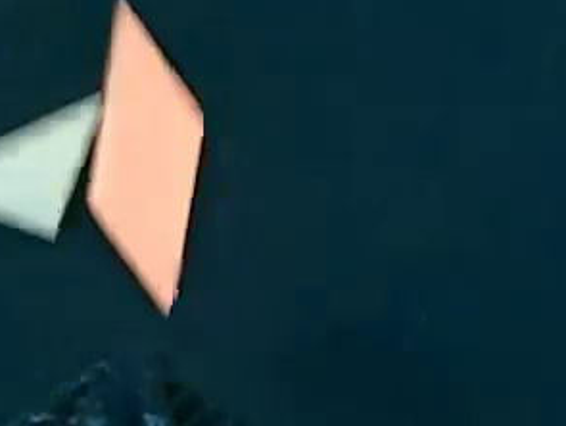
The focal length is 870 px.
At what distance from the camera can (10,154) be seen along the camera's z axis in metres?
0.205

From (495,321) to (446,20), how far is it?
0.087 metres

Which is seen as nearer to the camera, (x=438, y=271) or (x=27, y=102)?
(x=27, y=102)

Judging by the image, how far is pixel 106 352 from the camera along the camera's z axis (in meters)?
0.221

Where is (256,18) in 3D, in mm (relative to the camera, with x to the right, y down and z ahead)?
(-7, -48, 222)

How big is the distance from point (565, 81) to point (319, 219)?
0.080 m

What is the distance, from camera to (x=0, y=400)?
0.696 feet

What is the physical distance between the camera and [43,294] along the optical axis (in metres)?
0.213

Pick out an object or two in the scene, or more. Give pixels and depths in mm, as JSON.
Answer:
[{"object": "tan triangle", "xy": [16, 173], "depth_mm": 206}]

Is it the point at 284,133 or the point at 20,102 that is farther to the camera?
the point at 284,133

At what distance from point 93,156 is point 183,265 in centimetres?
3.7

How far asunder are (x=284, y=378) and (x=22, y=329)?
7.4cm

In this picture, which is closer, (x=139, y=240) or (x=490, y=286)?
(x=139, y=240)

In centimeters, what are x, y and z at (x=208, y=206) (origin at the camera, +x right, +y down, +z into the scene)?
(-1.9, -0.2, 22.5)

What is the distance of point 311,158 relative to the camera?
9.18 inches

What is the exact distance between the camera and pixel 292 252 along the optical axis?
0.772 feet

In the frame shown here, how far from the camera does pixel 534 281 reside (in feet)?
0.865

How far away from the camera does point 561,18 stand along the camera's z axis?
253 millimetres
